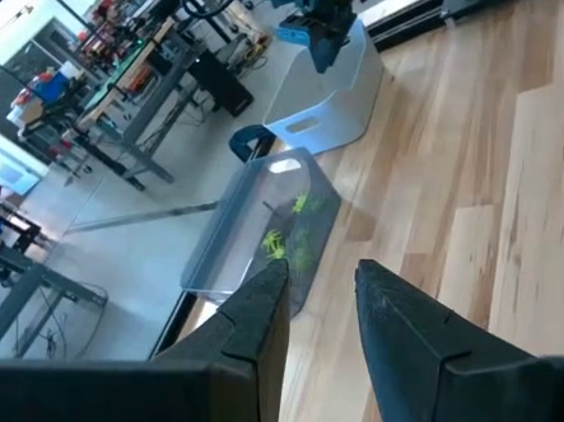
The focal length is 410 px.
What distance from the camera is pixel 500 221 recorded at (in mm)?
355

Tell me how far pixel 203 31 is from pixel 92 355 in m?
3.66

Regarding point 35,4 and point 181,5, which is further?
point 35,4

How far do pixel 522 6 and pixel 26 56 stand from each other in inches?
204.57

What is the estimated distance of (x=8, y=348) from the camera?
307.9 cm

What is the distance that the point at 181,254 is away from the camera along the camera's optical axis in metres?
2.79

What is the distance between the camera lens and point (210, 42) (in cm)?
473.8

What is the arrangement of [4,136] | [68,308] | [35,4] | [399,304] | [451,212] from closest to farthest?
[399,304]
[451,212]
[68,308]
[35,4]
[4,136]

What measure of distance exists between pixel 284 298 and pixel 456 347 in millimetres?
35

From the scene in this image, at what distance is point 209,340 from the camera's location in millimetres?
64

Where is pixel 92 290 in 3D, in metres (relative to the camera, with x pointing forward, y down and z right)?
(3.440, 0.660, -1.573)

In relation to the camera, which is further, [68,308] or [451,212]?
[68,308]

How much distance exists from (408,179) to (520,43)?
21.3 cm

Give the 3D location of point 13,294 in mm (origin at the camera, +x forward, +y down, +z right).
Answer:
(2869, 577, -1861)

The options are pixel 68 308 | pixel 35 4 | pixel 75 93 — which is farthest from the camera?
pixel 35 4

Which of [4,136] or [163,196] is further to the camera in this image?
[4,136]

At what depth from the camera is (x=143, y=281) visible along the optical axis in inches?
115.20

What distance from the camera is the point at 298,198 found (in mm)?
572

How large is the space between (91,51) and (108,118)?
1.12m

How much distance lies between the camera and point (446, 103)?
49.9 cm

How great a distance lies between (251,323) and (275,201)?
533 millimetres

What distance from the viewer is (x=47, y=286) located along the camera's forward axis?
3.13m

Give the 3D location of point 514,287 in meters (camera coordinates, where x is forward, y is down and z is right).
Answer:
(0.313, 0.059, 0.180)
